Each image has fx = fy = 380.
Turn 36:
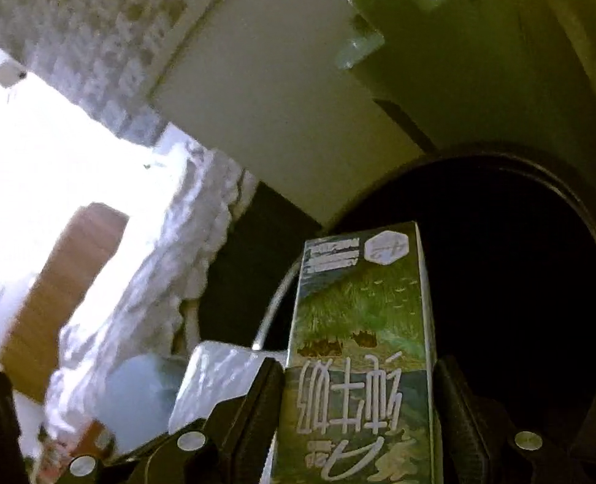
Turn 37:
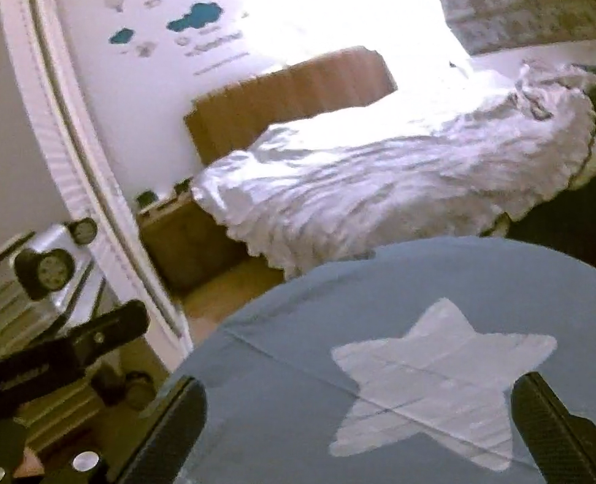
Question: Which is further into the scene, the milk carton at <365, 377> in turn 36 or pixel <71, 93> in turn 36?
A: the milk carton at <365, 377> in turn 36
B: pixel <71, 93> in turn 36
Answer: B

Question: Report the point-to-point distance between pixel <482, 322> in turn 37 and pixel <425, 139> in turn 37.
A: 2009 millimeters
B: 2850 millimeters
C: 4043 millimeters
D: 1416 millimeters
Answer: D

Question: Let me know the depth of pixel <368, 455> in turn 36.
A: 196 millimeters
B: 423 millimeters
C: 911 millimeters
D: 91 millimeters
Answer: D

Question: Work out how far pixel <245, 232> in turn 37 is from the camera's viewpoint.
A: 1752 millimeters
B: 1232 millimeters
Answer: A

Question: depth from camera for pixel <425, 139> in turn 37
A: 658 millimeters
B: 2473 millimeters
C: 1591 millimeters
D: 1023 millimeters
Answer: C

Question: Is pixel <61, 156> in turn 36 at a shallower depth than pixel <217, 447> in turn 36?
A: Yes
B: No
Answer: B

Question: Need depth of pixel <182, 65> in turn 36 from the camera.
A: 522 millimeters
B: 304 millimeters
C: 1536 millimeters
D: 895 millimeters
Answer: A

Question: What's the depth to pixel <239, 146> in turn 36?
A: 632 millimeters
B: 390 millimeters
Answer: A

